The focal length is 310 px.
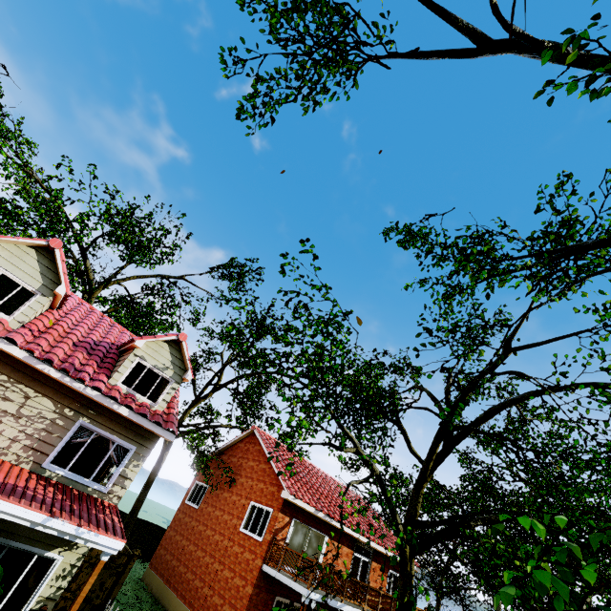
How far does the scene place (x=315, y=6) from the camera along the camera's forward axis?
5777 millimetres

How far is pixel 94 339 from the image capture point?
37.7ft

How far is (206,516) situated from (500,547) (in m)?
17.4

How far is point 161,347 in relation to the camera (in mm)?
11539

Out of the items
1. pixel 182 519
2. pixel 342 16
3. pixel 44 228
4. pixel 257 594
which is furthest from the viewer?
pixel 182 519

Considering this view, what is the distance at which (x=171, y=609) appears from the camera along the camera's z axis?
15812 millimetres

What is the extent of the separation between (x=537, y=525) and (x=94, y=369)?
11.7m

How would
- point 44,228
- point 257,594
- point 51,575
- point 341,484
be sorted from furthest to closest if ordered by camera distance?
point 341,484 → point 44,228 → point 257,594 → point 51,575

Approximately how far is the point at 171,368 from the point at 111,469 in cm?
443

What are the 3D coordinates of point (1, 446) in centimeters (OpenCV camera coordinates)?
(-810, 375, 814)

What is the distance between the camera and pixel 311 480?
19562mm

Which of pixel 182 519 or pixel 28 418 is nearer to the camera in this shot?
pixel 28 418

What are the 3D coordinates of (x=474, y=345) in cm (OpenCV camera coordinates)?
(608, 143, 1103)

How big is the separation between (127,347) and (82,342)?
143 cm

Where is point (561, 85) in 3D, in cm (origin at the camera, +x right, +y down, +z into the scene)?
(299, -257, 357)

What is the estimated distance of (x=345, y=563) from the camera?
5.40 meters

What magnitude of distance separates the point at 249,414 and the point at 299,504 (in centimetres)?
925

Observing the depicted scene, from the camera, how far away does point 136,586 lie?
17.4m

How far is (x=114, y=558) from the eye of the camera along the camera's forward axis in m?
11.9

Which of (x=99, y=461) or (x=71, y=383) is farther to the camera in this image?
(x=99, y=461)

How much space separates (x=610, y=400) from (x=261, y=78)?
9.97m

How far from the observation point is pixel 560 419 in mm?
12172

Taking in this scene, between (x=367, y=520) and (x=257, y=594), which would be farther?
(x=367, y=520)
